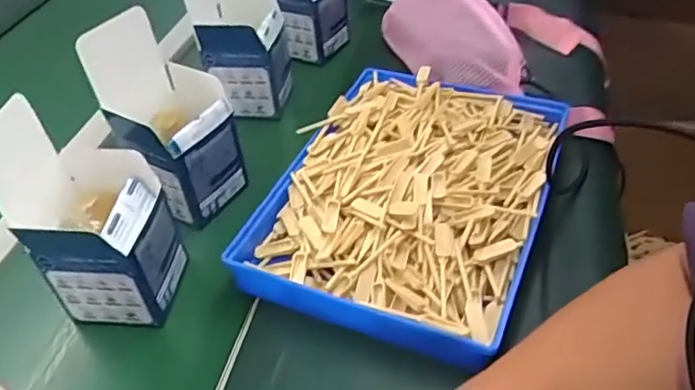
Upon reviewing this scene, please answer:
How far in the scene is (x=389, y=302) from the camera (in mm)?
457

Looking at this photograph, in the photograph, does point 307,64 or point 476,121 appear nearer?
point 476,121

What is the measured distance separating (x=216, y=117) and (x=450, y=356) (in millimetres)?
301

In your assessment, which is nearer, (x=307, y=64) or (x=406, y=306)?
(x=406, y=306)

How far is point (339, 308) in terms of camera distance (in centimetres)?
46.1

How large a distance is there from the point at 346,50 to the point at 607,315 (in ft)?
1.908

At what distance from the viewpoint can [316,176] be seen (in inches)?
22.26

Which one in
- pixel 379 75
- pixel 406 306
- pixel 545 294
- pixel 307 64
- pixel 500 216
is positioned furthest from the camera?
pixel 307 64

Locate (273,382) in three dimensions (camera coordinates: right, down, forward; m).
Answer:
(-0.056, 0.140, 0.447)

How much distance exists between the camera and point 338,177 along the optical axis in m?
0.558

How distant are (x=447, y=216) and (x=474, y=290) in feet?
0.232

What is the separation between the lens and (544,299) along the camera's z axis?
0.564 m

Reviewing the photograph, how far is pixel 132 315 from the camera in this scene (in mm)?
495

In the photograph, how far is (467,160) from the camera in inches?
21.70

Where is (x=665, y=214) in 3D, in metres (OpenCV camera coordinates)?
(0.559, 0.035, 1.047)

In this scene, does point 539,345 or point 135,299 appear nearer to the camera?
point 539,345

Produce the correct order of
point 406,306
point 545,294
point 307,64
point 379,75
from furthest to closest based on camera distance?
1. point 307,64
2. point 379,75
3. point 545,294
4. point 406,306

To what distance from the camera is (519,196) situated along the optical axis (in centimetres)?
53.2

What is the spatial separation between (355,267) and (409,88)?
0.252 m

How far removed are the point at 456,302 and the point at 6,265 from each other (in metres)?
0.385

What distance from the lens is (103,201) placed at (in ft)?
1.619

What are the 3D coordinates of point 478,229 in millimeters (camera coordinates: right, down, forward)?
(110, 29, 502)

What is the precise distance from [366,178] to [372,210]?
0.042 meters
